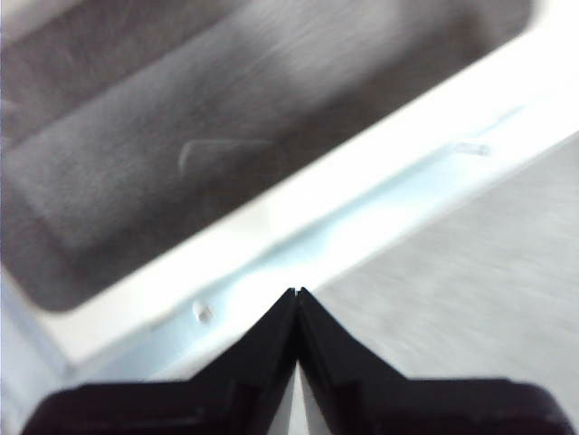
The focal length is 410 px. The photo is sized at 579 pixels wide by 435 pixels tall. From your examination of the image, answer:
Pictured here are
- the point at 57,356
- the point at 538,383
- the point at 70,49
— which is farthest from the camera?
the point at 538,383

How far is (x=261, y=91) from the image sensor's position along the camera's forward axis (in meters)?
0.19

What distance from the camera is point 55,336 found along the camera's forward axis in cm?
15.3

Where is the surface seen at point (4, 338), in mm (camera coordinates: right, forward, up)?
(-105, 148, -43)

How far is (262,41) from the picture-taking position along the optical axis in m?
0.18

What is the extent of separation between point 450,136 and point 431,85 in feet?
0.17

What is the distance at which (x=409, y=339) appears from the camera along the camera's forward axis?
224mm

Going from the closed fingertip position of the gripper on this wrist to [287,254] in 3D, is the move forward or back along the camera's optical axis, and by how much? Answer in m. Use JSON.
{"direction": "forward", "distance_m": 0.035}

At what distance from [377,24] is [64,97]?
14.3 centimetres

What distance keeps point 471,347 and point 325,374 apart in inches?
7.14

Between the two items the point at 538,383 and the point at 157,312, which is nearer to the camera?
the point at 157,312

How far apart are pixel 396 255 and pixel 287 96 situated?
0.10 metres

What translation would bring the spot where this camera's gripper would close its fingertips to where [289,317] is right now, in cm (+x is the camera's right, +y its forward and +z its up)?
(-0.3, -1.6, 0.4)

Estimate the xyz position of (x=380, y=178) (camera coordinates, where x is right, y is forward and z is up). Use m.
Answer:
(0.032, 0.158, 0.015)

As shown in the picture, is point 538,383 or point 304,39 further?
point 538,383

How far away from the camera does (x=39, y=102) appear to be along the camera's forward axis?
0.18 metres

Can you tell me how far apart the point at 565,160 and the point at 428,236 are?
3.22 inches

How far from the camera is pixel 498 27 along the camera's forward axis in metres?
0.20

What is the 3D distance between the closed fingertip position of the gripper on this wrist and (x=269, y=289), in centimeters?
3.7

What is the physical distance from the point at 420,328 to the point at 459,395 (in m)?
0.18

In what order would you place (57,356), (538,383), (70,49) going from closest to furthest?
(57,356), (70,49), (538,383)

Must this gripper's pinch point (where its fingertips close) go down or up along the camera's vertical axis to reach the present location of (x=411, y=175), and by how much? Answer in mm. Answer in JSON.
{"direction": "up", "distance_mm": 46}

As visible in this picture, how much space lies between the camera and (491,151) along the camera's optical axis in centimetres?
15.8

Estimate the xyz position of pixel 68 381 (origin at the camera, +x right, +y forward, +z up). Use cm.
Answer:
(-8.6, 15.6, -6.2)

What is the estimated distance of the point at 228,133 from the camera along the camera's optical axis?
191mm

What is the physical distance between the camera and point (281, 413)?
9.7 cm
